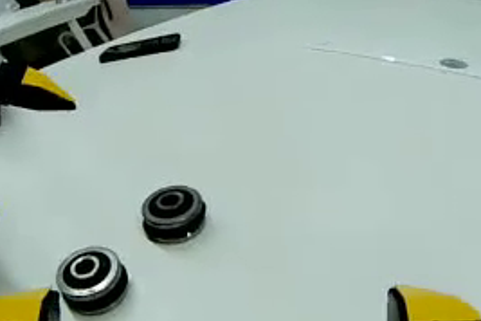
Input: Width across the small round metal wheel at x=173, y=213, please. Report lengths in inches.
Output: 1.6in
